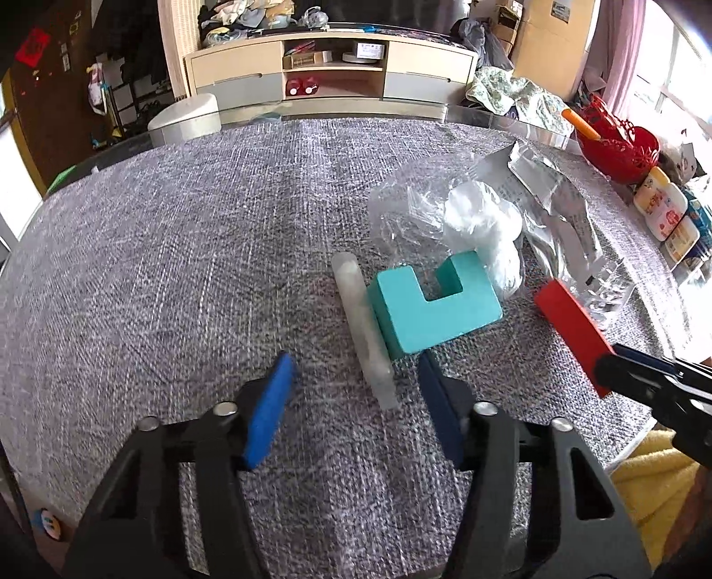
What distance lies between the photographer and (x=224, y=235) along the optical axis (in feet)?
0.555

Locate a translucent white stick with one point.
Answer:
(365, 330)

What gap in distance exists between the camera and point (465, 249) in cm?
12.8

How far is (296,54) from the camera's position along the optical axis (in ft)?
3.162

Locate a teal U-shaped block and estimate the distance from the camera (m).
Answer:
[432, 307], 0.118 m

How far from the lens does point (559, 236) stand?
147 mm

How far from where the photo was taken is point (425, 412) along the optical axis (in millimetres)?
114

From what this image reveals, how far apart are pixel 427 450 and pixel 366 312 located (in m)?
0.073

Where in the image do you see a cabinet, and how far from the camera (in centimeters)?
(329, 76), 118.8 centimeters

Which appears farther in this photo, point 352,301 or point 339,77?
point 339,77

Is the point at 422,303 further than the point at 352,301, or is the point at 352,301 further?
the point at 352,301

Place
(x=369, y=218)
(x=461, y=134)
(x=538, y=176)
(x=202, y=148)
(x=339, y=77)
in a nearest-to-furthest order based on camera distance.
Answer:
(x=538, y=176) < (x=369, y=218) < (x=202, y=148) < (x=461, y=134) < (x=339, y=77)

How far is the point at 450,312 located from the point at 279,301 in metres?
0.087

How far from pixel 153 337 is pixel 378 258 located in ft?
0.470

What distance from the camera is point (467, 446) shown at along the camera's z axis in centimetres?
6.2

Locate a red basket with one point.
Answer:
[623,147]

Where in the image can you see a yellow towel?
[654, 486]

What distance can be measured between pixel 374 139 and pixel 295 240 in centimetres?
16.5

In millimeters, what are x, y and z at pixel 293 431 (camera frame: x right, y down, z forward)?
(-28, 63, 106)

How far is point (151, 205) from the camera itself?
0.620ft

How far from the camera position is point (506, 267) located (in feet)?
0.425

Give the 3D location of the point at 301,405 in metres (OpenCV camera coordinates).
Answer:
(-0.025, 0.053, 0.113)
